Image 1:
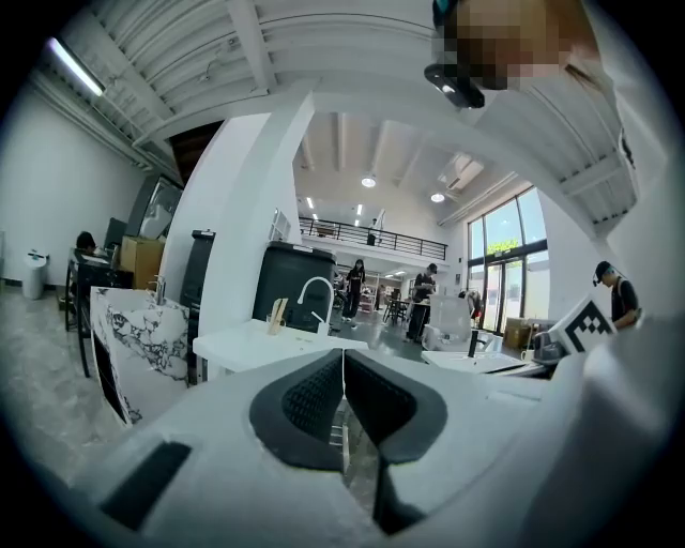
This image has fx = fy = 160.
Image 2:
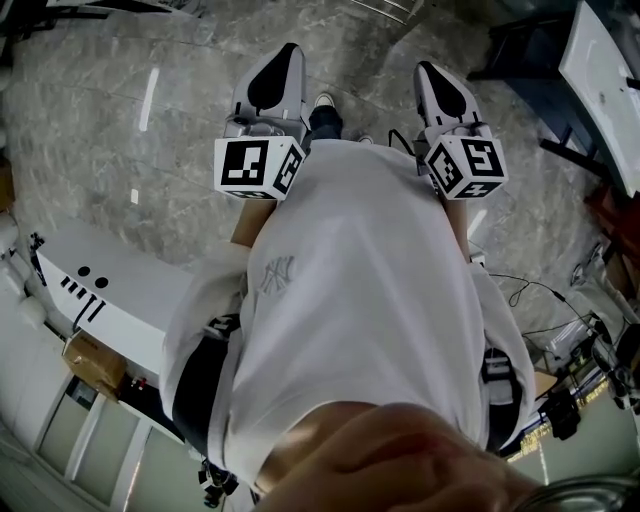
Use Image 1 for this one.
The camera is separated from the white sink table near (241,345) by 0.57 m.
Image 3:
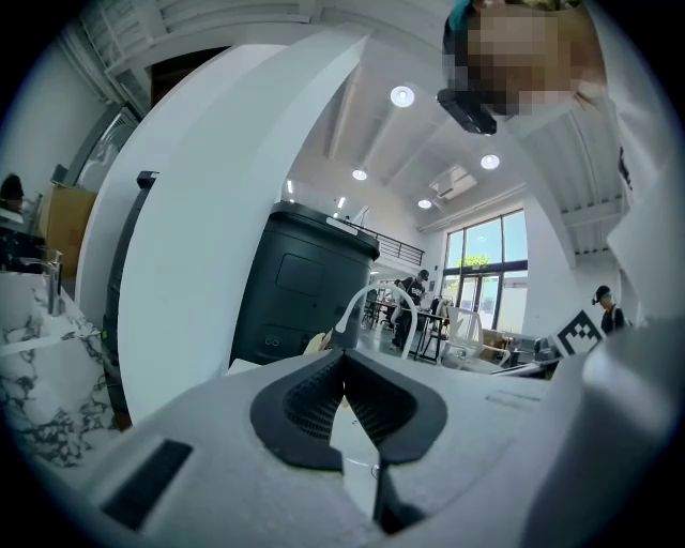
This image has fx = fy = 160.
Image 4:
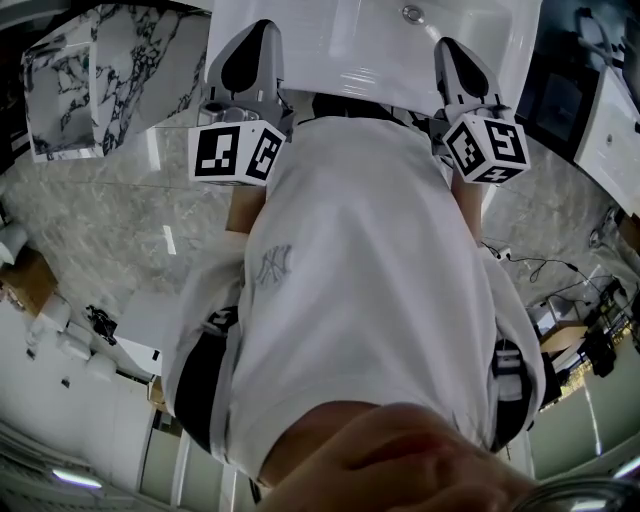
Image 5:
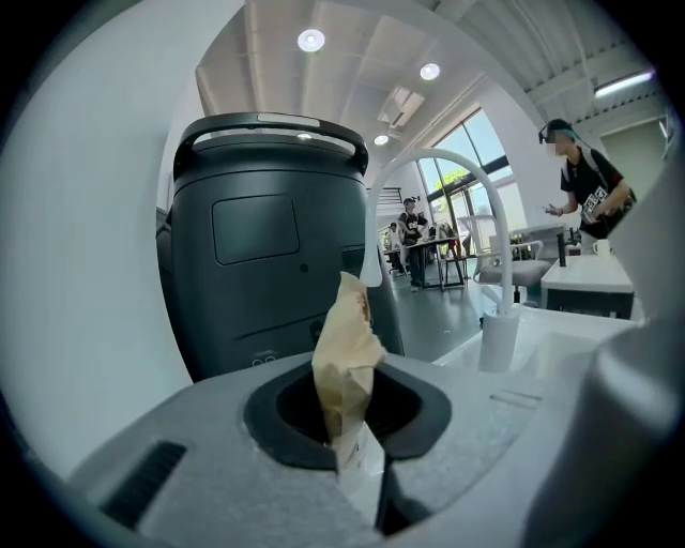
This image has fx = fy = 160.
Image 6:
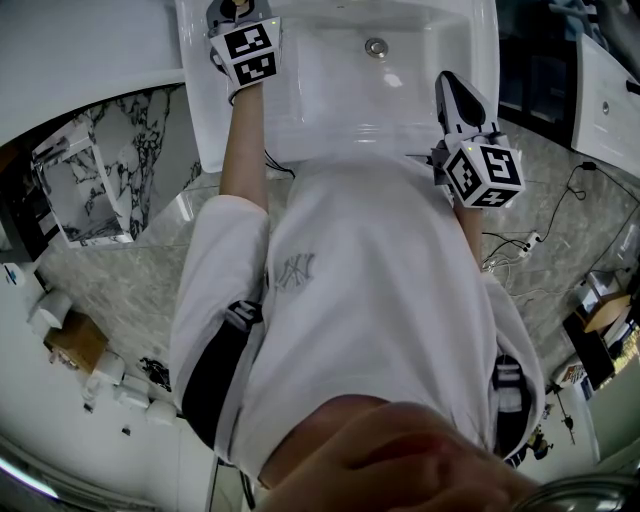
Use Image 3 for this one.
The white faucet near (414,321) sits 0.43 m from the camera.
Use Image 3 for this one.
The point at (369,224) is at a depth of 6.07 m.
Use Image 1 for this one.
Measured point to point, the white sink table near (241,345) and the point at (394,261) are 6.02 m apart.
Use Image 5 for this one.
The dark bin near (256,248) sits 0.28 m from the camera.
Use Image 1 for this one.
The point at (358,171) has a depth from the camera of 6.17 m.
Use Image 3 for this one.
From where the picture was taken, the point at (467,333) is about 1.24 m away.
